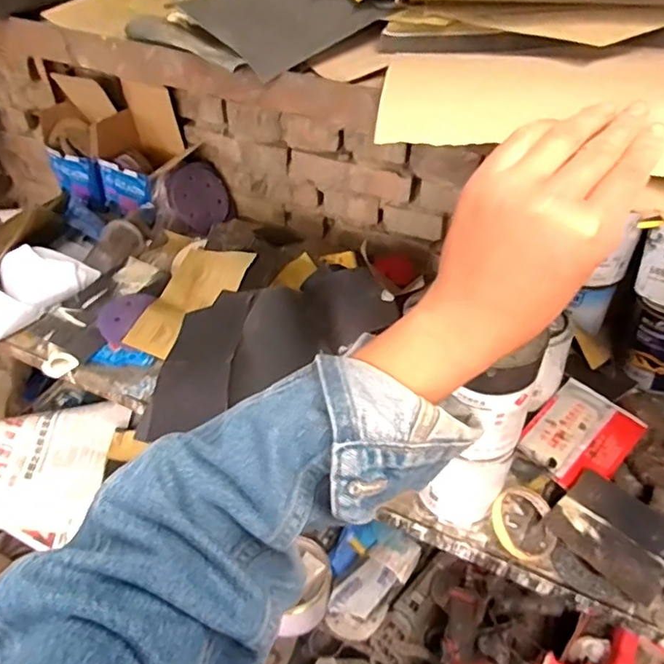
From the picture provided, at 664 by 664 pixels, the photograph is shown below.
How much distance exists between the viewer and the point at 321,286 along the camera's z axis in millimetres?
892

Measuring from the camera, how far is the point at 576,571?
622 millimetres

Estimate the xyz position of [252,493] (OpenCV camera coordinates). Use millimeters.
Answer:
(-45, 93, 320)

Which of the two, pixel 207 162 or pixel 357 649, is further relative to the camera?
pixel 207 162

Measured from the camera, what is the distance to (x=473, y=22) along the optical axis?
41.7cm

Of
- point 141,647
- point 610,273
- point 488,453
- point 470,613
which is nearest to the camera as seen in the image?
point 141,647

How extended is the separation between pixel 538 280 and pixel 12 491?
1.214 metres

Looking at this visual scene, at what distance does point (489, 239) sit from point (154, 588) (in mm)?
249

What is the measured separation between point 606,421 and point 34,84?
4.483ft

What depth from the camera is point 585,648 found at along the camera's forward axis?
0.925 m

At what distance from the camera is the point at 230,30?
0.423 m

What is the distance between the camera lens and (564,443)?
0.750 meters

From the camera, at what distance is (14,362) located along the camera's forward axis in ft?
4.886

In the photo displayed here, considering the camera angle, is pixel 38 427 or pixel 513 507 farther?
pixel 38 427

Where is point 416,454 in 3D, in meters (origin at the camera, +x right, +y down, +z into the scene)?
(0.048, 0.070, 0.314)

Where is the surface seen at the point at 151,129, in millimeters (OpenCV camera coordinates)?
(-387, -434, 1244)

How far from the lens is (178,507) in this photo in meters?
0.328

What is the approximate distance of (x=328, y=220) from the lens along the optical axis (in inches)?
45.11

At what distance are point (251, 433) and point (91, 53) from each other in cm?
36.1

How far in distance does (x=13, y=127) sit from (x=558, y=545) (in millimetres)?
1518

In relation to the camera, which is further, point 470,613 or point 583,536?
point 470,613

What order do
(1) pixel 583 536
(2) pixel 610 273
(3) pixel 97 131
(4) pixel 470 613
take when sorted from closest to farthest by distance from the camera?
(1) pixel 583 536 < (2) pixel 610 273 < (4) pixel 470 613 < (3) pixel 97 131

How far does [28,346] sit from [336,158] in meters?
0.617
